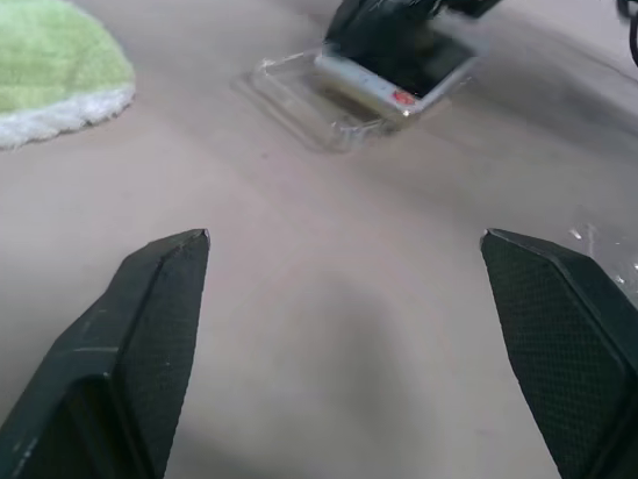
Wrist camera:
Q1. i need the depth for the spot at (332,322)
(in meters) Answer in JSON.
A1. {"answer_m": 0.134}

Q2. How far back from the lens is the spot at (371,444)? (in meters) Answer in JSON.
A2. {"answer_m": 0.111}

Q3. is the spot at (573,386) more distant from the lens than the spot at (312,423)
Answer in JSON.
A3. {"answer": false}

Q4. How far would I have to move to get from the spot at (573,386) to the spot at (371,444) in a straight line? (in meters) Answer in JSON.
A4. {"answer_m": 0.055}

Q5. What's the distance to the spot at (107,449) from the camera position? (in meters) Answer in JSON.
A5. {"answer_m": 0.061}

